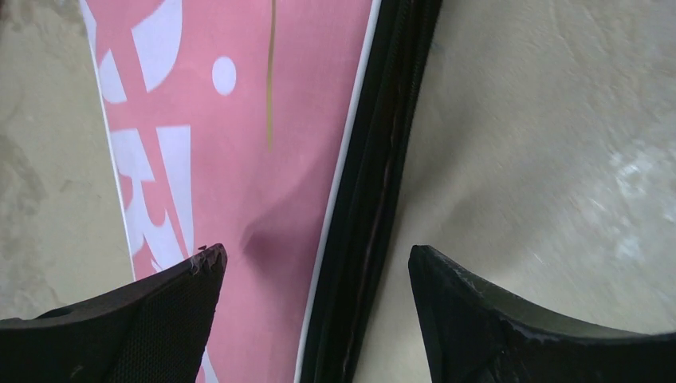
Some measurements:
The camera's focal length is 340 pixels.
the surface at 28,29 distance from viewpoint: 26 centimetres
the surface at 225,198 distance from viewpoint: 16 centimetres
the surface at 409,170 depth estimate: 17 centimetres
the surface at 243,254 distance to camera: 16 centimetres
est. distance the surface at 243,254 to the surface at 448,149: 11 centimetres
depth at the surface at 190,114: 16 centimetres
